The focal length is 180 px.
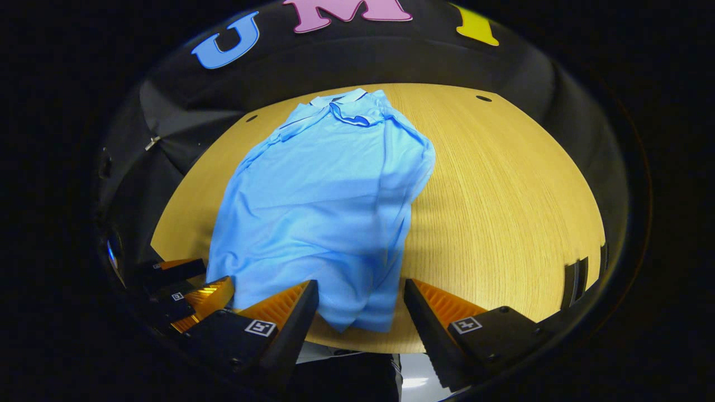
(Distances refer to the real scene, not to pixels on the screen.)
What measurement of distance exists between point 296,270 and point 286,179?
15.9 centimetres

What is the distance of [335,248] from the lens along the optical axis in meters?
0.173

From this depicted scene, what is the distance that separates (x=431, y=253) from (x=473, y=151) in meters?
0.200

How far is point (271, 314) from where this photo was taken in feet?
0.266

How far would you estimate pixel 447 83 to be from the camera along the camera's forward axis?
1.500ft

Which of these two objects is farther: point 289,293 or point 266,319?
point 289,293

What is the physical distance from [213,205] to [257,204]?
0.136m

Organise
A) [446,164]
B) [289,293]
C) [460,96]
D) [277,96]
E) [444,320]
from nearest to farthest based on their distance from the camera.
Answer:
1. [444,320]
2. [289,293]
3. [446,164]
4. [460,96]
5. [277,96]

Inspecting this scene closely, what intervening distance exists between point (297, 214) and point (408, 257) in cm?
13.6

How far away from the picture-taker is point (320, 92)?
554mm

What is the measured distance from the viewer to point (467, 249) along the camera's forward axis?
15.0 cm

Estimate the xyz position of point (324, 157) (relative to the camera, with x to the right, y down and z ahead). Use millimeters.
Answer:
(-53, -88, 273)

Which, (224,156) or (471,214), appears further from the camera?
(224,156)

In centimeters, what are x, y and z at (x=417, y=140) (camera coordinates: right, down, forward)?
(9.4, -11.6, 25.7)

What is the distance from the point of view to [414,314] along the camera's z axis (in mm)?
105

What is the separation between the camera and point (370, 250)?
0.542 ft

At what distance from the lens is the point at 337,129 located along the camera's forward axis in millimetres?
322

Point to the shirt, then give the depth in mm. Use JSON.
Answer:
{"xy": [324, 195], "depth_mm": 220}
